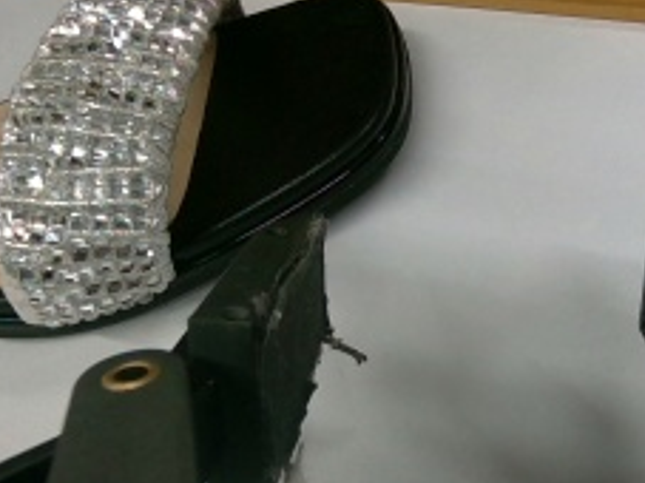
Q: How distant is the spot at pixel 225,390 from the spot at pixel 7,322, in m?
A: ~0.095 meters
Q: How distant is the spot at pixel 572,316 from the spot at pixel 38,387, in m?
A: ~0.119 meters
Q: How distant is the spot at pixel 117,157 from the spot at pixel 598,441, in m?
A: ~0.105 meters
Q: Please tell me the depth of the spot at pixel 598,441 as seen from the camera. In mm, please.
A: Around 110 millimeters.
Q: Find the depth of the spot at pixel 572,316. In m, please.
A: Around 0.125 meters.
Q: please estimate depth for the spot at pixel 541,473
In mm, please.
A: 110 millimeters from the camera.
